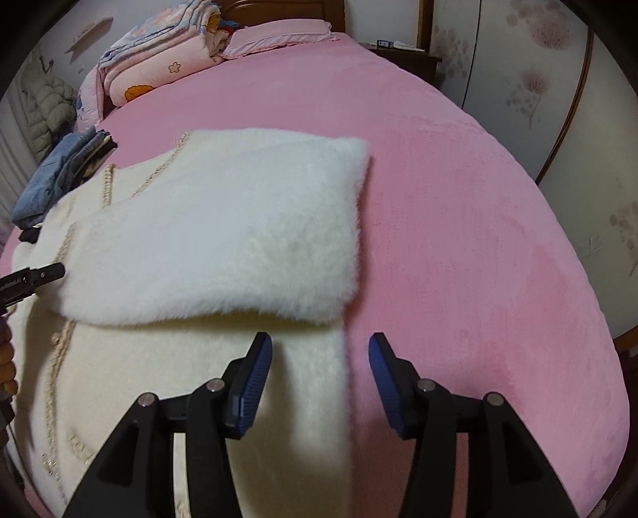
Of the spot at (401, 122) and the spot at (386, 187), the one with the larger depth is the spot at (401, 122).
Between the spot at (217, 204) and the spot at (325, 375), the more distant from the lens is the spot at (217, 204).
The actual distance between the spot at (334, 483) and the spot at (481, 205) is close to 23.6 cm.
The camera is separated from the spot at (334, 483) by 8.1 cm.
The camera sees the spot at (304, 252) at a depth of 13.8 cm.
